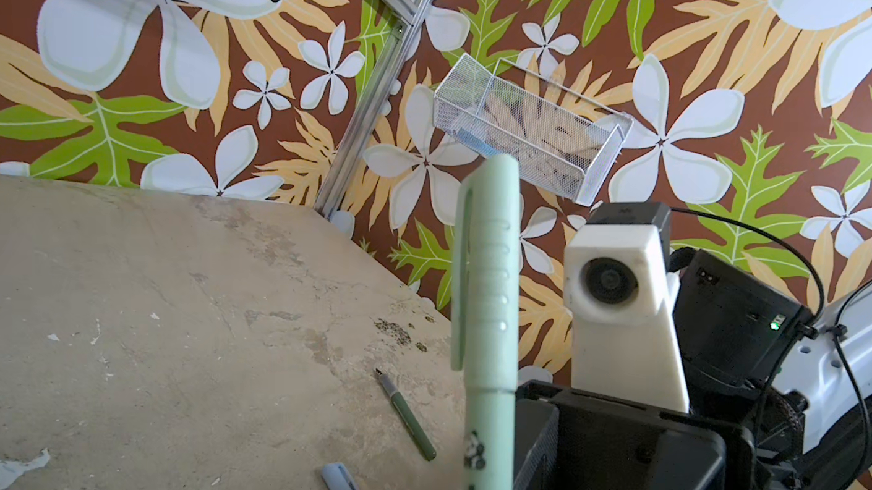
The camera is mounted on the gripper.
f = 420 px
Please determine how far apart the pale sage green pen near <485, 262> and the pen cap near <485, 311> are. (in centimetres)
1.1 centimeters

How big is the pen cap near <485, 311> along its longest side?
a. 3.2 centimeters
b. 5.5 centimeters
b

